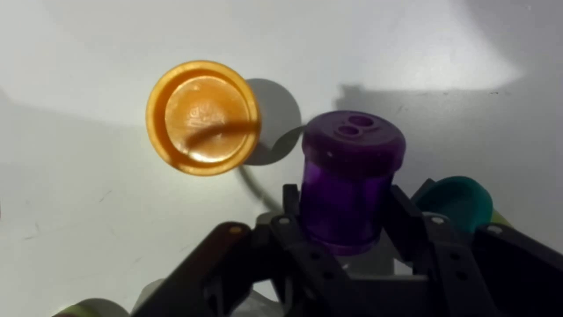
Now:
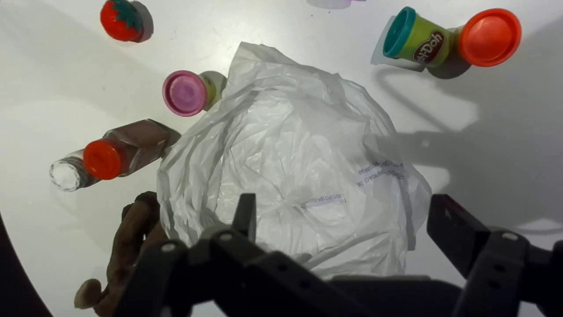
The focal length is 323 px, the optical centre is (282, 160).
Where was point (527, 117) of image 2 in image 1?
out of view
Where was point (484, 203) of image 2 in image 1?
out of view
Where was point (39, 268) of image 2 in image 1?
out of view
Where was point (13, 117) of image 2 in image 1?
out of view
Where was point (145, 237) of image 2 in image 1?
out of view
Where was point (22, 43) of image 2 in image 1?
out of view
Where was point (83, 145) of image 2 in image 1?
out of view
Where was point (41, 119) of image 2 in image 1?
out of view
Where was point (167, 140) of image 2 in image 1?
out of view
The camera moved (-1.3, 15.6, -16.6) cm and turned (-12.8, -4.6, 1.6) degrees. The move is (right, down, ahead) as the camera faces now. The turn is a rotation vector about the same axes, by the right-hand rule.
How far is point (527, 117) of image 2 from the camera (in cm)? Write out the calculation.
In image 1: out of view, so can't triangulate
Depth by eye ≈ 36.4 cm
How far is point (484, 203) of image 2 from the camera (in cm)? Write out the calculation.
In image 1: out of view, so can't triangulate
Depth by eye ≈ 40.4 cm
